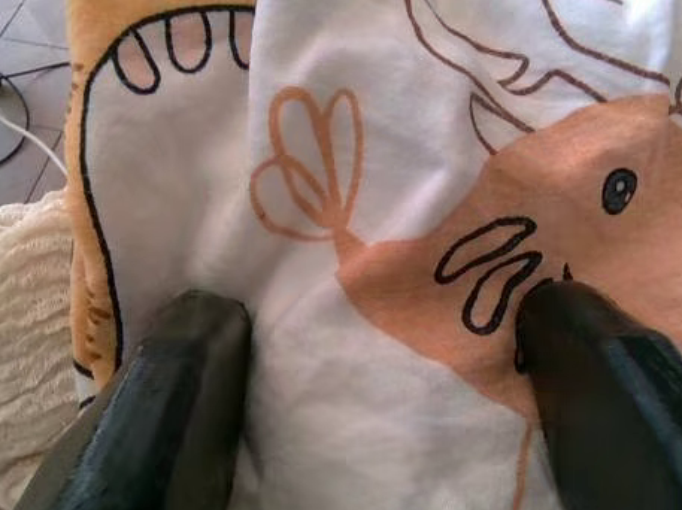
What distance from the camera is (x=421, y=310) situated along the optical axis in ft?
0.301

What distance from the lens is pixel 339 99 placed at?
3.74 inches

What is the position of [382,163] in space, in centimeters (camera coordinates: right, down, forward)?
(0.6, -1.4, 9.5)

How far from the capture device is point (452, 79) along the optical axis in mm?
100

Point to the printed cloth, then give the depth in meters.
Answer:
[466,215], 0.095 meters

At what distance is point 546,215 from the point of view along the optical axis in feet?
0.326

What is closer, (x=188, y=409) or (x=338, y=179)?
(x=188, y=409)

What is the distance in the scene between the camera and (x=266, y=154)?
93 mm

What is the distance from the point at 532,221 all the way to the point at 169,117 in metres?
0.059

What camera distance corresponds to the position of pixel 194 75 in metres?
0.093

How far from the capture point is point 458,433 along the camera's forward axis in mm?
87

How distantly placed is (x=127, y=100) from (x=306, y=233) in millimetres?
33

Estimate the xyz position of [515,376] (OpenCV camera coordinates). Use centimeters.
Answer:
(2.7, 1.9, 9.3)

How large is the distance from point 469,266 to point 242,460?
4.5cm

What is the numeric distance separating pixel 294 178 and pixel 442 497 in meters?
0.050

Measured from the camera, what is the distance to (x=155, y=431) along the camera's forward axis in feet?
0.201

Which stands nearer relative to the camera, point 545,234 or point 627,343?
point 627,343

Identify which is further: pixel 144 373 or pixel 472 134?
pixel 472 134
